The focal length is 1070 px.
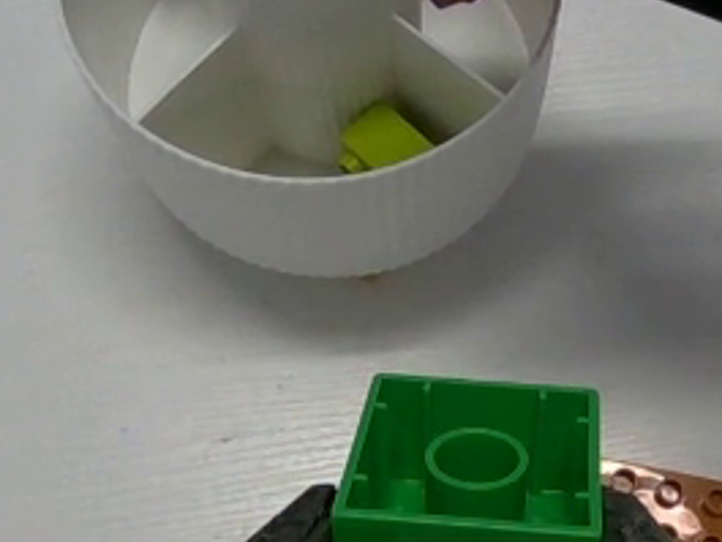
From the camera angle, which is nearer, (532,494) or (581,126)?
(532,494)

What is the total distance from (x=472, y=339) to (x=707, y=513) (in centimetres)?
10.2

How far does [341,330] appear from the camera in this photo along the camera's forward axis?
384 mm

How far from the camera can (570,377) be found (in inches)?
14.64

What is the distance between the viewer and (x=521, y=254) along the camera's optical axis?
0.391 meters

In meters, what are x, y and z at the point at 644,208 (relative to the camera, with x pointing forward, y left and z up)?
(0.396, -0.106, 0.024)

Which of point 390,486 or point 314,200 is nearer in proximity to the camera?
point 390,486

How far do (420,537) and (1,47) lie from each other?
363 mm

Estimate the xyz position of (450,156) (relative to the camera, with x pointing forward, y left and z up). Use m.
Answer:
(0.308, -0.026, 0.032)

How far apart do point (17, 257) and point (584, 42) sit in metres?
0.227

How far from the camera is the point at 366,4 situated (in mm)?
307

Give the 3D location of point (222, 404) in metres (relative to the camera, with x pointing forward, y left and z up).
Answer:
(0.376, 0.047, -0.047)

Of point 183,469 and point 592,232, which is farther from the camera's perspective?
point 592,232

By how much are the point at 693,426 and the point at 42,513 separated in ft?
0.732

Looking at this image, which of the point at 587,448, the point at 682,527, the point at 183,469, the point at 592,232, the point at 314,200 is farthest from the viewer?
the point at 592,232

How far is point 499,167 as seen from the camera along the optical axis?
0.340 meters

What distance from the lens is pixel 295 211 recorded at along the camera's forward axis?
1.040 ft

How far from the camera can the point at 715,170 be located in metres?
0.400

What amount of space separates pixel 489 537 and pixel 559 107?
1.026 ft

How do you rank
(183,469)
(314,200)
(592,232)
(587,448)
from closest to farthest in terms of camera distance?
(587,448) → (314,200) → (183,469) → (592,232)

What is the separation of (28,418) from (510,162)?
18.5cm

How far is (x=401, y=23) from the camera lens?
31.8 cm

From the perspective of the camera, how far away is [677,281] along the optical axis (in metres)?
0.383
